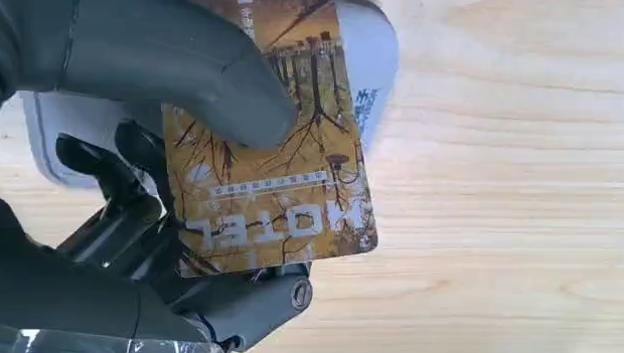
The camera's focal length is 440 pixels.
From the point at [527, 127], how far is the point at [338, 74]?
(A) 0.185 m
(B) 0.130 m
(B)

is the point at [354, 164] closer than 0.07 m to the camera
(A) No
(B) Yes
(A)

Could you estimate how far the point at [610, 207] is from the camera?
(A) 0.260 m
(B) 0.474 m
(A)

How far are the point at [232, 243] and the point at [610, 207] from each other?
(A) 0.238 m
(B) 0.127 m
(A)

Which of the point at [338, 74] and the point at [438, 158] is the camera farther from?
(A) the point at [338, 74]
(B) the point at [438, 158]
(B)

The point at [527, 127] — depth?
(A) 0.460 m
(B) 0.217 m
(B)

